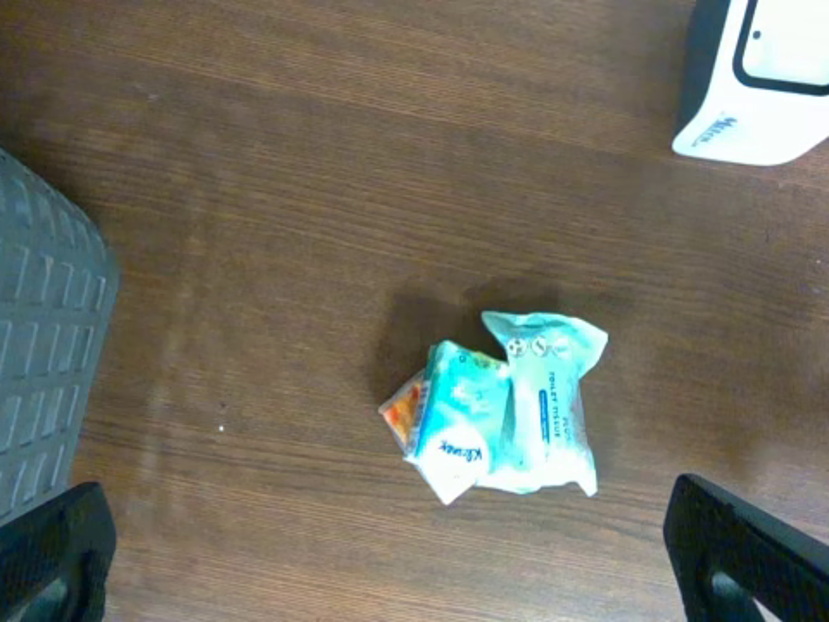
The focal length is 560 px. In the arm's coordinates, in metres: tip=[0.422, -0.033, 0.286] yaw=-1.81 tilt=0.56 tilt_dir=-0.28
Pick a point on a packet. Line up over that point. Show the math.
Packet: at (555, 344)
Where the gripper would land: (381, 407)
Gap right in the image ≈ 0.108 m
Gap up in the image ≈ 0.041 m
Image right, in the arm's axes = (cos(yaw), sin(yaw)) = (cos(-1.81), sin(-1.81)) = (-0.237, -0.972)
Image up, in the arm's axes = (-sin(yaw), cos(yaw)) = (0.972, -0.237)
Move = gap right × image right + gap up × image up = 0.108 × (-0.237, -0.972) + 0.041 × (0.972, -0.237) = (0.014, -0.115) m
Goal = tip + move = (0.422, -0.033) + (0.014, -0.115) = (0.436, -0.148) m
Distance to move = √(0.014² + (-0.115)²) = 0.116 m
Already lined up (within 0.02 m)? 0.116 ≥ 0.02, so no
